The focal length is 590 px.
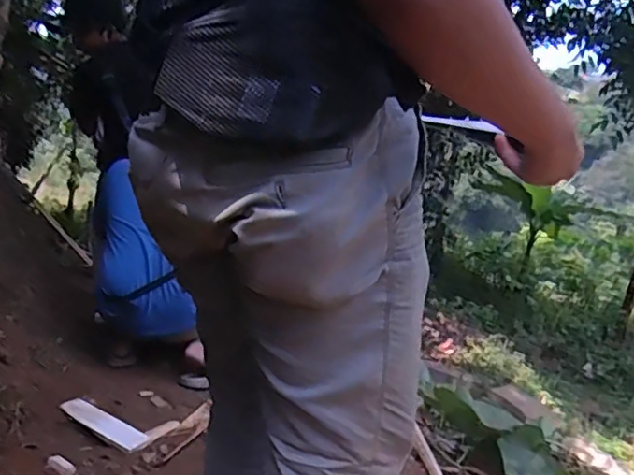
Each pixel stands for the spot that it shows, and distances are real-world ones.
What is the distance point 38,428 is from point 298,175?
1.396 m

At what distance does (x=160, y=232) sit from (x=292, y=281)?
18.9cm

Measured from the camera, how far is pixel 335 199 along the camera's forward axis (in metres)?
0.570

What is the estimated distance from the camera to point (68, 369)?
2011 mm

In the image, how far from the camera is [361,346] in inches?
26.49

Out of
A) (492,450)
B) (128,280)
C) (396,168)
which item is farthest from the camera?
(128,280)

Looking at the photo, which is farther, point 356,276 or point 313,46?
point 356,276

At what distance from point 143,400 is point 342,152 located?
1.650 m

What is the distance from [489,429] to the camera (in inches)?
73.43

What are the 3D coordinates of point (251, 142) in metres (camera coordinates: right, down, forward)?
(-0.061, -0.088, 0.546)

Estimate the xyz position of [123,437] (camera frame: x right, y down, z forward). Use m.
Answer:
(-0.553, 0.572, 1.690)

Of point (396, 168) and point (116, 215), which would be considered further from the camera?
point (116, 215)

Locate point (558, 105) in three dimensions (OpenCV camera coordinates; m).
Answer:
(0.241, -0.132, 0.587)

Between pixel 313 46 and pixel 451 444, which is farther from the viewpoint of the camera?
pixel 451 444

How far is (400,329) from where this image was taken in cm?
68.4

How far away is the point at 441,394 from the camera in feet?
6.654

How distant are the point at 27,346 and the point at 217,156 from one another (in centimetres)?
164.4

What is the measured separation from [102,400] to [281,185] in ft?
5.317

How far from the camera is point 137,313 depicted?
82.23 inches

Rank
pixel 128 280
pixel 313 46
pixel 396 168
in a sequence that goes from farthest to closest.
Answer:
pixel 128 280 > pixel 396 168 > pixel 313 46

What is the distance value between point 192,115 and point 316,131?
0.119m

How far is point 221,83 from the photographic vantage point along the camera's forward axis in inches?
21.68

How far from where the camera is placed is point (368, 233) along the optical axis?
2.001 ft
